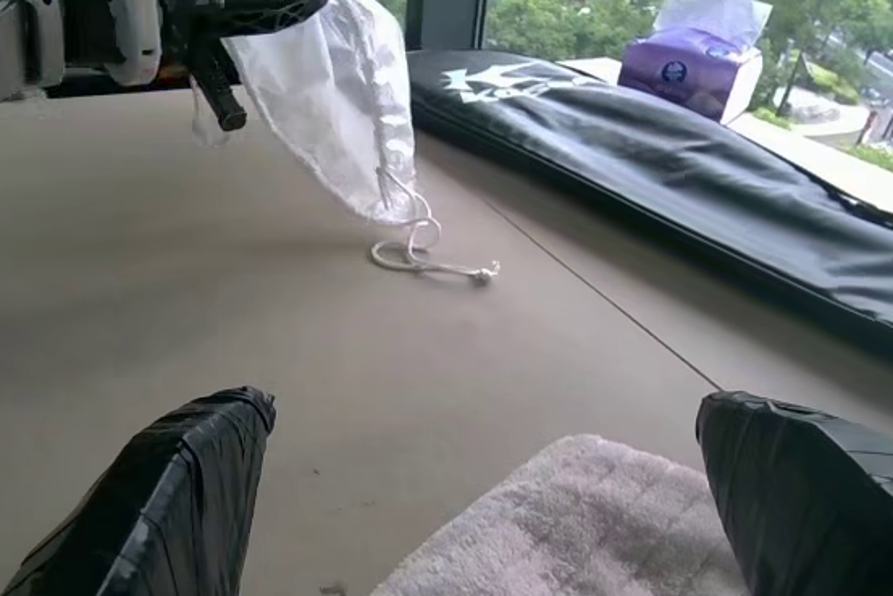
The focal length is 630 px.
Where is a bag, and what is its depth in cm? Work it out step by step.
Pixel: (338, 86)
Edge pixels: (291, 152), (404, 44)
Size in pixels = sqrt((404 - 291)^2 + (152 - 44)^2) = 156 px
Physical size ≈ 9.4 cm
Distance = focal length * physical size / size in pixels = 630 * 9.4 / 156 = 38.0 cm
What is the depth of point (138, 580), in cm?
5.9
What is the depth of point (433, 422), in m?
0.283
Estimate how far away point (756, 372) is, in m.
0.322
